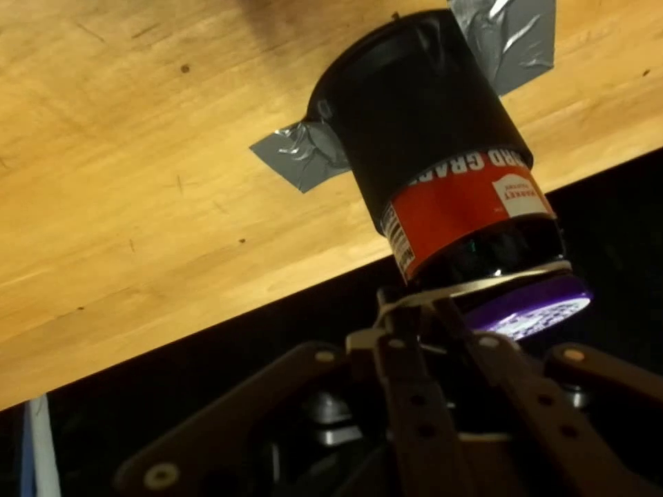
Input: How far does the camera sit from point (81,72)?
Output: 19.2 cm
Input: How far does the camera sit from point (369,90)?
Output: 23.2 cm
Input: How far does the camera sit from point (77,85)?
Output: 19.7 cm
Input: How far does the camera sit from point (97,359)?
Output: 50.6 cm
